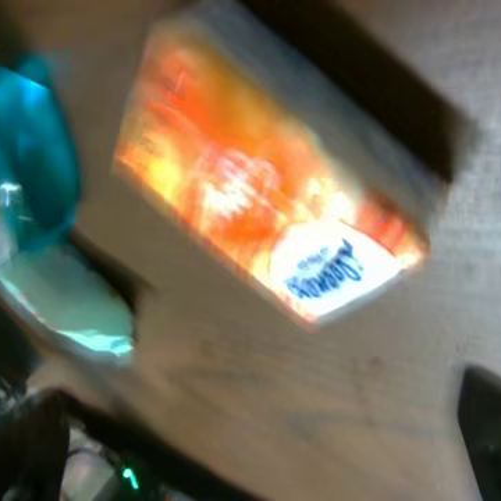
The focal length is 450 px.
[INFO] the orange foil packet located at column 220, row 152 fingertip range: 6 cm
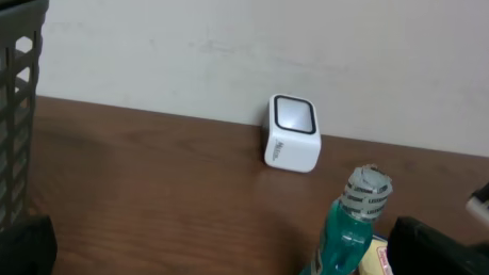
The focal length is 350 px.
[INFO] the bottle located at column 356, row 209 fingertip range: 22 cm
